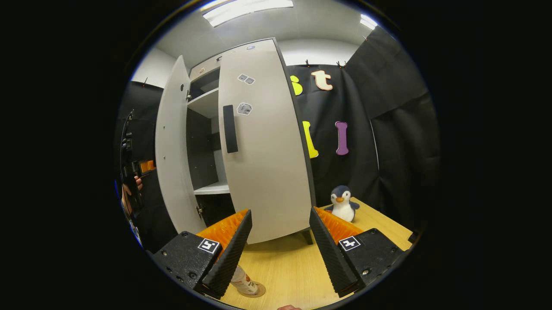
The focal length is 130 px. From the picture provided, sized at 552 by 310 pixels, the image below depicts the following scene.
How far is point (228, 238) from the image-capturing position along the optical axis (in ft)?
0.279

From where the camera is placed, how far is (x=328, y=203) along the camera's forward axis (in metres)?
0.909

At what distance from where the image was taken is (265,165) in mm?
337

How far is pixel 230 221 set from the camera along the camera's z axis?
116mm

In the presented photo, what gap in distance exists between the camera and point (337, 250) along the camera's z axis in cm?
6.2

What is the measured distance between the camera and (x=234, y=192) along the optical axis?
0.317 m

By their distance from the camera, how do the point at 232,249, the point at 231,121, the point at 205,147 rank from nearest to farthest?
the point at 232,249 → the point at 231,121 → the point at 205,147

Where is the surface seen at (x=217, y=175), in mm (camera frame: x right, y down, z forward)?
(-382, 78, 793)

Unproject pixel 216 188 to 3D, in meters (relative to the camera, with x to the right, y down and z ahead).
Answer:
(-0.284, 0.125, 0.567)

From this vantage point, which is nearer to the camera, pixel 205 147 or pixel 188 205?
pixel 188 205

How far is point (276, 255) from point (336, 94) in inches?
48.25

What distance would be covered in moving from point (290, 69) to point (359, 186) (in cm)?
125.5

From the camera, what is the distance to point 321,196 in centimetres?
90.6

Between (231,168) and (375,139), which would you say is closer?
(231,168)

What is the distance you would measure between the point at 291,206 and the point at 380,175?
37.64 inches

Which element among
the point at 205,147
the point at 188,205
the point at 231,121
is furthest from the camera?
the point at 205,147

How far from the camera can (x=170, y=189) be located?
0.374 metres

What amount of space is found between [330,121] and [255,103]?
70.6 centimetres

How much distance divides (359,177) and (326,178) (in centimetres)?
29.4

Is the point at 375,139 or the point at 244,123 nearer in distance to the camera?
the point at 244,123

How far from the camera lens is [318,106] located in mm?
825

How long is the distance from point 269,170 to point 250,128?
0.447 ft

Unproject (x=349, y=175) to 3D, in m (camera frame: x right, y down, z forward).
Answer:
(0.562, 0.092, 0.878)
